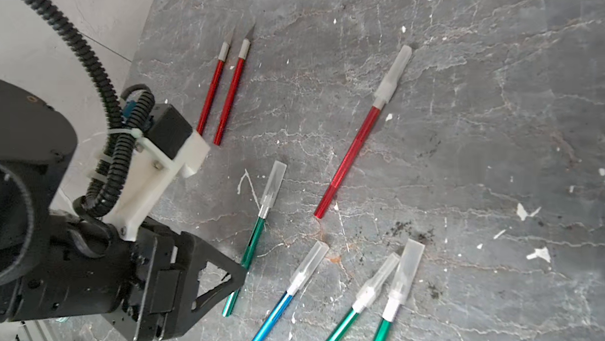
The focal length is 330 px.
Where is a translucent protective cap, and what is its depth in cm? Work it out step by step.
Location: (275, 177)
Edges: (261, 217), (281, 162)
Span in the image = sqrt((281 - 261)^2 + (217 - 162)^2) = 59 px
Physical span ≈ 5.2 cm
Distance = focal length * physical span / span in the image = 330 * 5.2 / 59 = 29.1 cm
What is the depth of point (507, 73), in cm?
21.7
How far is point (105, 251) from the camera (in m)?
0.21
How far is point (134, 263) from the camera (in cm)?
22.1
